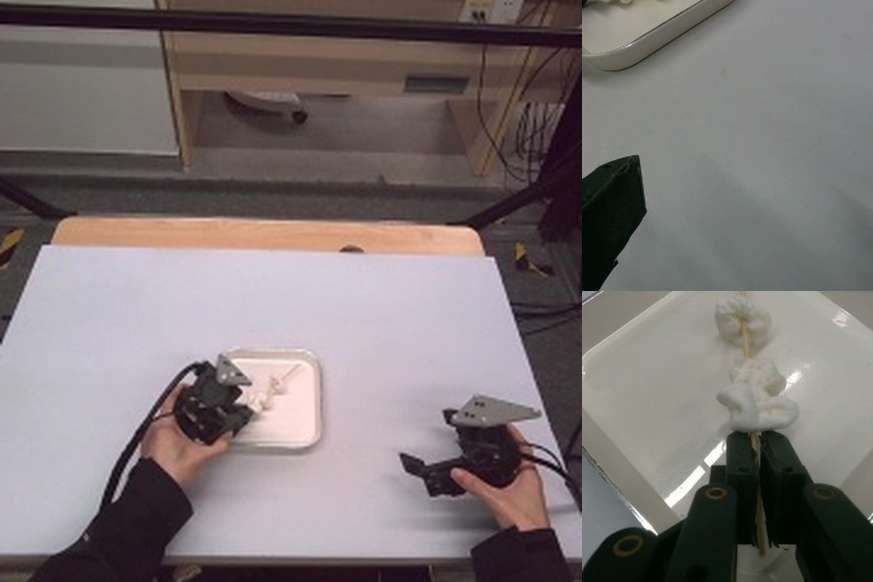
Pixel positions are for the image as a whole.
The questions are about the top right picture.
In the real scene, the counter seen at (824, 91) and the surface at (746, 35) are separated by 74 mm, point to point.
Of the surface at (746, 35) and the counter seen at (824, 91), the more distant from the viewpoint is the surface at (746, 35).
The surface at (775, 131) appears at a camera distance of 138 mm.
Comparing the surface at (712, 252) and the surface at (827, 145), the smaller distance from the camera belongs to the surface at (712, 252).
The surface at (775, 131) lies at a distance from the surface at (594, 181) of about 91 mm.
